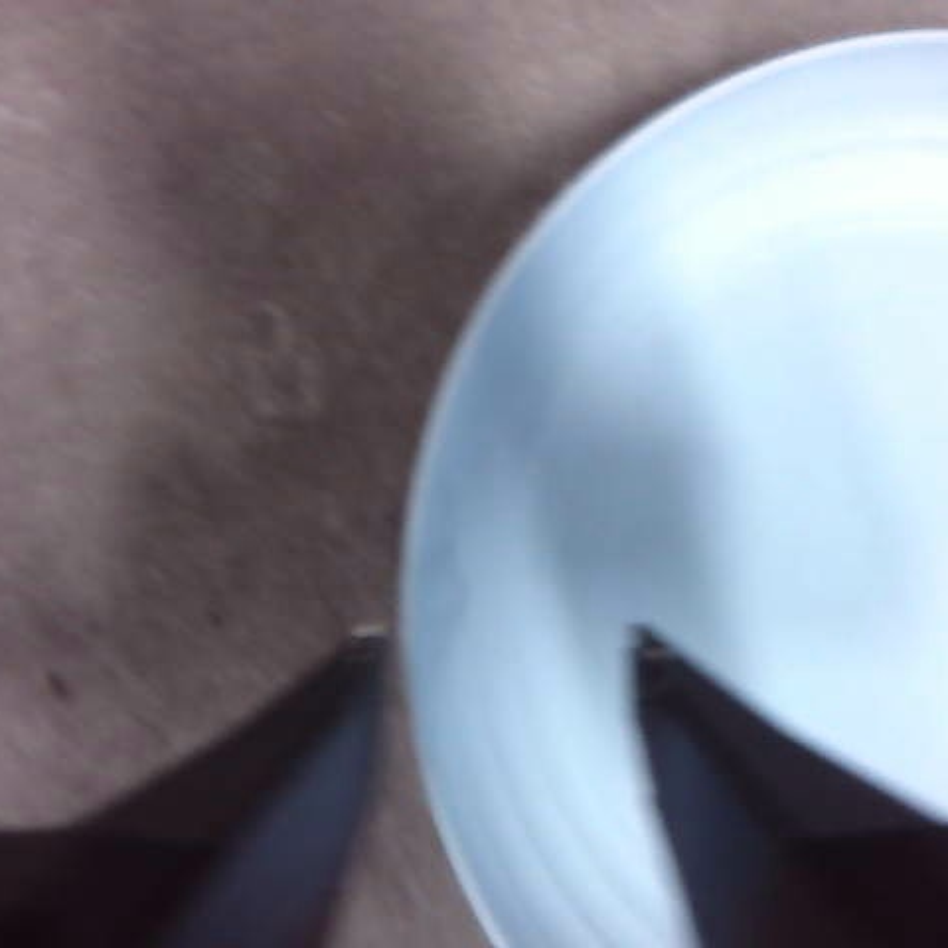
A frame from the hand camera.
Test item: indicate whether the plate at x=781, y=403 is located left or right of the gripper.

right

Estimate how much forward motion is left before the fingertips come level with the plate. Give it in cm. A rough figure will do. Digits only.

7

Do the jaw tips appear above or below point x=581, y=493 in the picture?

below

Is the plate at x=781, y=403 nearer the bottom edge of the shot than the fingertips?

no

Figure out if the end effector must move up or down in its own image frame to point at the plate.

up

